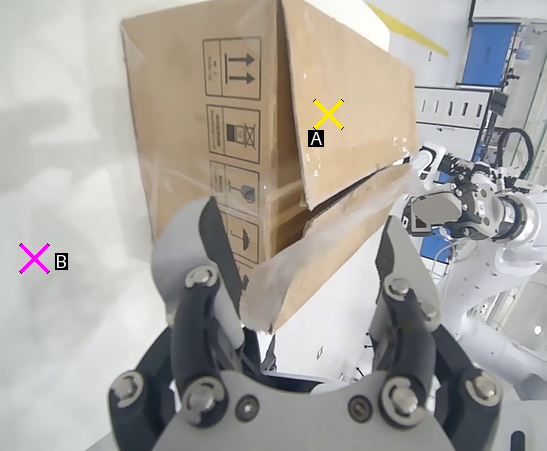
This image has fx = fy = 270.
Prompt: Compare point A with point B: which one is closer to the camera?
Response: Point A

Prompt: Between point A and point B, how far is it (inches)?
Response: 10.0 in

